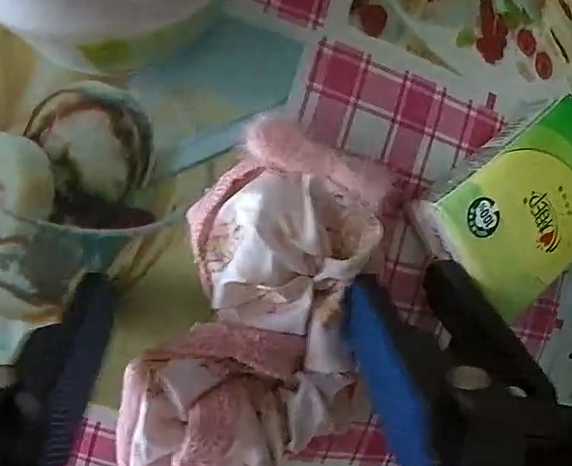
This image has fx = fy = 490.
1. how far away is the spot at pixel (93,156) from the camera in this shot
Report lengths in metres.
Approx. 0.117 metres
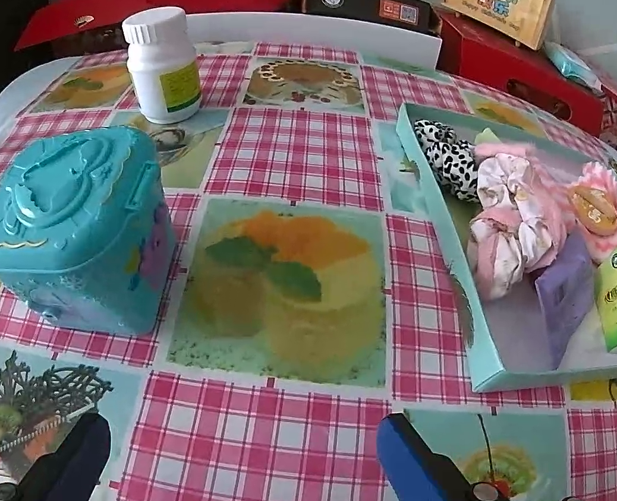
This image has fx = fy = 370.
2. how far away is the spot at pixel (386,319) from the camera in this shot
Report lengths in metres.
Approx. 0.193 metres
